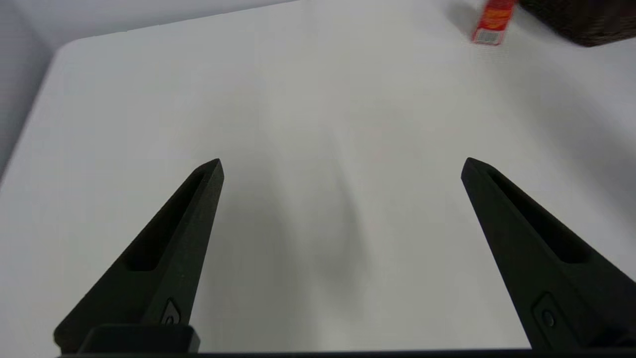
The distance from the camera to the spot at (400, 299) comes out to 0.24 m.
The distance from the camera to the spot at (238, 98) comes out to 0.38 m.
The distance from the camera to the spot at (153, 91) comes out to 0.40 m.
